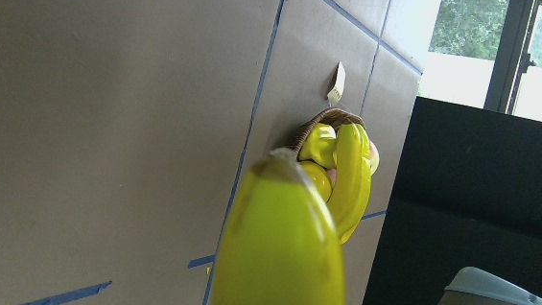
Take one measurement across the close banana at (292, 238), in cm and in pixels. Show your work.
Physical size: about 4.4 cm
Edge pixels: (223, 238), (338, 238)
Size in the image = 338 - 223 = 115 px
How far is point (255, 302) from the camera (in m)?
0.15
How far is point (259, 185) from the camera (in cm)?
17.4
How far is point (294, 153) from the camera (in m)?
0.63
